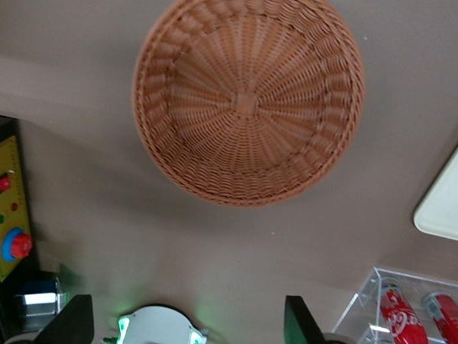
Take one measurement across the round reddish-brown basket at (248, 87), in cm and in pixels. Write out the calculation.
Real span ~ 28.8 cm
Edges: (133, 98), (362, 98)
Span in pixels = 362 - 133 = 229 px
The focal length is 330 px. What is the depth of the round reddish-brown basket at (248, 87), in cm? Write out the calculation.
Distance = focal length * real span / span in pixels = 330 * 28.8 / 229 = 41.5 cm
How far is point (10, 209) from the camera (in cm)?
52.2
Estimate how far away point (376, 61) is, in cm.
42.5
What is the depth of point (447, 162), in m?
0.488
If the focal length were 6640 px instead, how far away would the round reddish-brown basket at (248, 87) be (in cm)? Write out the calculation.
Distance = focal length * real span / span in pixels = 6640 * 28.8 / 229 = 835.1 cm
